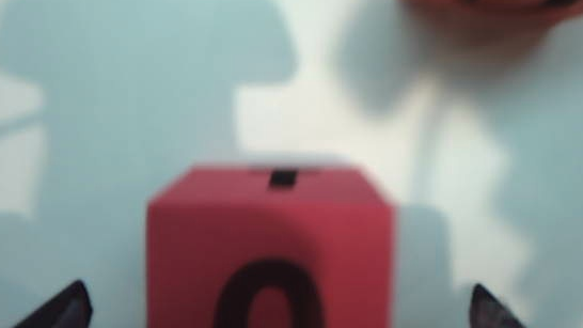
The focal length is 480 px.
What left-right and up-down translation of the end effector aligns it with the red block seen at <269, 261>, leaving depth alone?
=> Left by 2 millimeters, then up by 5 millimeters
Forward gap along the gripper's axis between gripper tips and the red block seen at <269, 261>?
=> 6 millimeters
